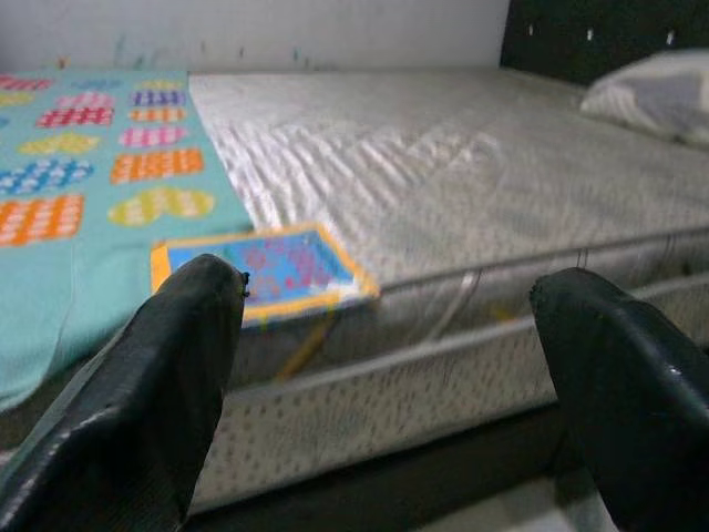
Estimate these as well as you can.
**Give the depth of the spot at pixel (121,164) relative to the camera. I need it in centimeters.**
The spot at pixel (121,164) sits about 70.3cm away.

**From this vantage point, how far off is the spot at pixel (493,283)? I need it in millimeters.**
Roughly 464mm from the viewpoint.

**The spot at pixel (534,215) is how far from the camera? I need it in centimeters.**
That's 58.8cm.

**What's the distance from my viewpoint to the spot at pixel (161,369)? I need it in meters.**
Approximately 0.061m.

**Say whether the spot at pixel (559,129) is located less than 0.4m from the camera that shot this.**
no

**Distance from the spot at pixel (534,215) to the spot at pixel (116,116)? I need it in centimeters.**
Around 84.6cm, point to point.

